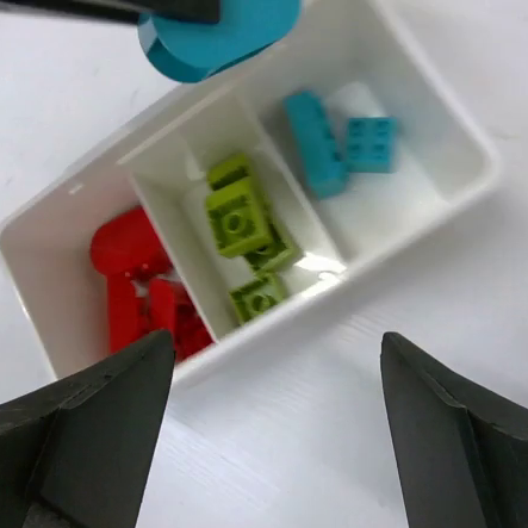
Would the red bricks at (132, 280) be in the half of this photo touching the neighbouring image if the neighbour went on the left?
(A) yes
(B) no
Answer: A
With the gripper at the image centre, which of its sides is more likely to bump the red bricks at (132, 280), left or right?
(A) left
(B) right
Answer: A
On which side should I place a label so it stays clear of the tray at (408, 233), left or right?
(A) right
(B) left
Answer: B
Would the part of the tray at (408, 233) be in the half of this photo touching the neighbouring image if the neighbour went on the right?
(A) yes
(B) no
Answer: A
